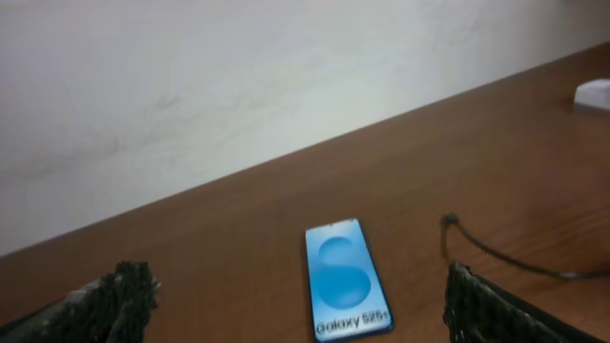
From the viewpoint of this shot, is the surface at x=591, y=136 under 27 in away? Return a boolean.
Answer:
true
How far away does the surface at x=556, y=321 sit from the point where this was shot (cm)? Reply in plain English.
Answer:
Seen from the camera, the surface at x=556, y=321 lies at a depth of 6.4 cm.
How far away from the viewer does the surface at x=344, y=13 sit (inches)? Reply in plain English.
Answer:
The z-distance from the camera to the surface at x=344, y=13 is 22.5 in.
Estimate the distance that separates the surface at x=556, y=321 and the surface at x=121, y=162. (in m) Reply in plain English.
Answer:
The surface at x=556, y=321 and the surface at x=121, y=162 are 0.641 m apart.
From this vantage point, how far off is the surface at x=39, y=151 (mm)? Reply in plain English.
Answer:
From the lens, the surface at x=39, y=151 is about 524 mm away.
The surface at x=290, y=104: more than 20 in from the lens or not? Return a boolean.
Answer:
true
